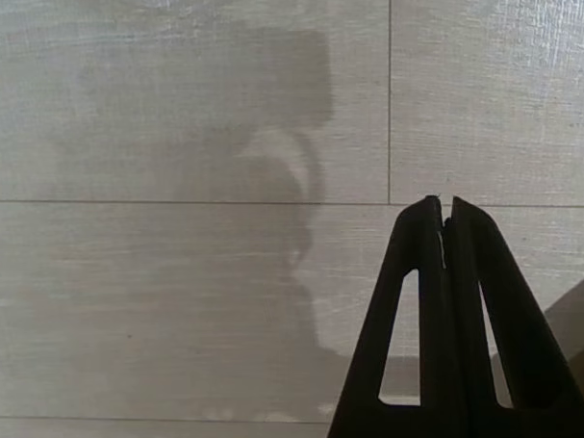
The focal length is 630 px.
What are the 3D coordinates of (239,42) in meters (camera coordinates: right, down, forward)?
(-0.033, -0.115, 0.426)

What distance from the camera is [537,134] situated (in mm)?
412

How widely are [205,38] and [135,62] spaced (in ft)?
0.168

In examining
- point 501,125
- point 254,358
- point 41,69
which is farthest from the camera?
point 254,358

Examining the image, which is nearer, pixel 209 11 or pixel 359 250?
pixel 209 11

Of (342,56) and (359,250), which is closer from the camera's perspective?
(342,56)

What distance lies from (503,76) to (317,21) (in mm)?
127

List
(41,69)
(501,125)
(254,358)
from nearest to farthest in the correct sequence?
(501,125), (41,69), (254,358)

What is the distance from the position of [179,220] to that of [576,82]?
0.298 m

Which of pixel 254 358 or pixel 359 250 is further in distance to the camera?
pixel 254 358

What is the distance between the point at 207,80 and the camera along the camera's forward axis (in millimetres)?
439

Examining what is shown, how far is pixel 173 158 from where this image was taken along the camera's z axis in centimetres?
46.4

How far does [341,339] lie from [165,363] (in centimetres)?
14.8

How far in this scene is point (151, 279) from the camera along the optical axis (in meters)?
0.504

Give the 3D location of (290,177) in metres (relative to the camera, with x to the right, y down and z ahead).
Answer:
(0.000, -0.029, 0.454)

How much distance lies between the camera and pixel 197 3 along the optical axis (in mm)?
421

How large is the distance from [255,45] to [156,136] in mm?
97

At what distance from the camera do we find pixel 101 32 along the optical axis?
1.441 ft

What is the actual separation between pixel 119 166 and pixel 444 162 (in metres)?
0.231

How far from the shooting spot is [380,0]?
400 mm

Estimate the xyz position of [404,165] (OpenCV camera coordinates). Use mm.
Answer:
(80, -38, 437)

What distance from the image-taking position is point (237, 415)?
54.0 centimetres

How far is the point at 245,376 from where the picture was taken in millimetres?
524
